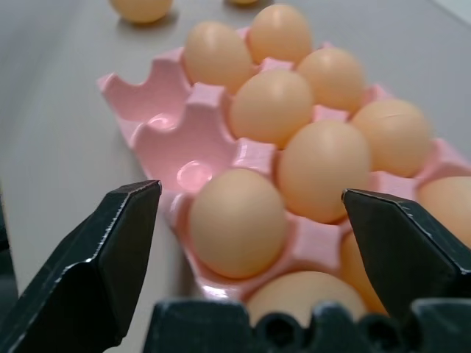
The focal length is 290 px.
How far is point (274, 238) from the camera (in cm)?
11.2
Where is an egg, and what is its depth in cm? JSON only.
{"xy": [237, 223], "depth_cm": 10.8}
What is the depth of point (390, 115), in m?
0.140
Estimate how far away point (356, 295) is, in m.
0.096
